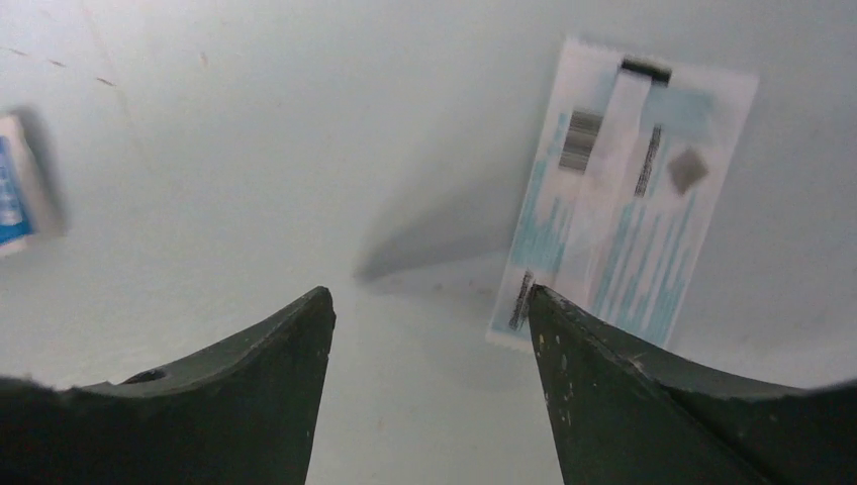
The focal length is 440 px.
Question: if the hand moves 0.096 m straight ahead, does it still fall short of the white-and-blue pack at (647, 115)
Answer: no

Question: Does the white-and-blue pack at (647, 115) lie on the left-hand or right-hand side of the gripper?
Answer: Right!

